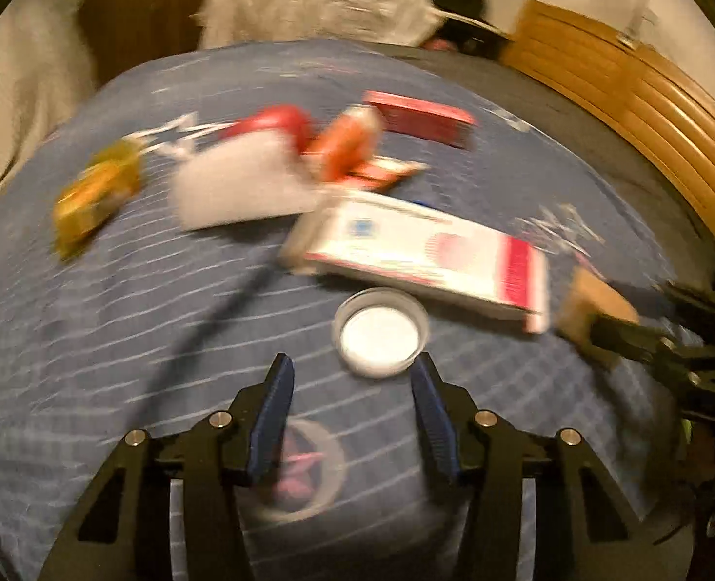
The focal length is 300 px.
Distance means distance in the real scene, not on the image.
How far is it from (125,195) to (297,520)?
9.41 inches

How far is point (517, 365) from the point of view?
0.130 metres

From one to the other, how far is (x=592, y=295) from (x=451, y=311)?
76mm

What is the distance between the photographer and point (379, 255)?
14.4 centimetres

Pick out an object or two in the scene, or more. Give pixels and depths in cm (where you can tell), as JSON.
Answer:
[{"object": "wooden headboard", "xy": [643, 105]}, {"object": "white cap", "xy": [380, 332], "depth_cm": 12.9}]

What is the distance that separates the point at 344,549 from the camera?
7.5 cm

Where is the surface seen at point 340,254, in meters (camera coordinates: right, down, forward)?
(-0.008, -0.017, 0.141)

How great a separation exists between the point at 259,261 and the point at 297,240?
0.073ft

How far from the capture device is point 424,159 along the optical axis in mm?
259

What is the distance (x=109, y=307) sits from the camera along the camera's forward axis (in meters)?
0.118

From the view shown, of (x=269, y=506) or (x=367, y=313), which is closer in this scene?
(x=269, y=506)

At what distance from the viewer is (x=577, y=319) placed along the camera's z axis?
0.126 metres

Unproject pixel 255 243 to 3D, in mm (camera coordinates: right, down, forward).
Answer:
(-55, -26, 156)

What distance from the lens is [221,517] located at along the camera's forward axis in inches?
1.61

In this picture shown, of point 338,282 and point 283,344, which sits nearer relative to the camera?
point 283,344

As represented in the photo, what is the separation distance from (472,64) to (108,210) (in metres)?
1.310

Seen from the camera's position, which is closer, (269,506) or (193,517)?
(193,517)

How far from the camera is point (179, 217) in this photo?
0.152 metres
